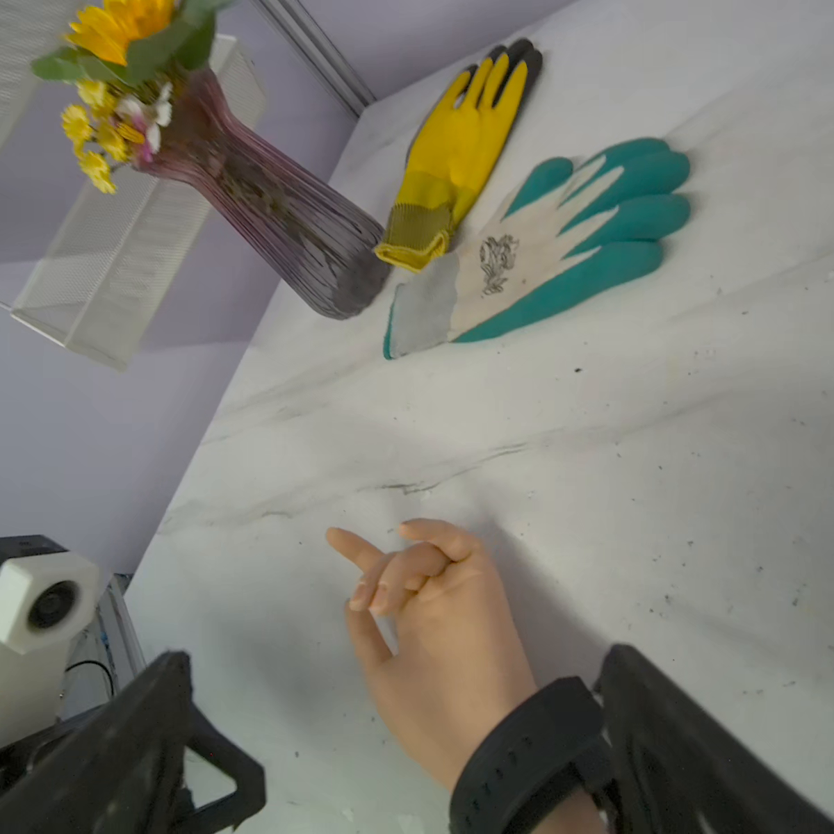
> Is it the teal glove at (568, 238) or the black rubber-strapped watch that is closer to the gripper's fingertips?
black rubber-strapped watch
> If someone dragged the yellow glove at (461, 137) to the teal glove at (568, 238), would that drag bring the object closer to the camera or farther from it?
closer
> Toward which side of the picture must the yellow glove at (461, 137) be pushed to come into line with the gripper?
left
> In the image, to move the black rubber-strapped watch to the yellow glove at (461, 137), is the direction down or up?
up
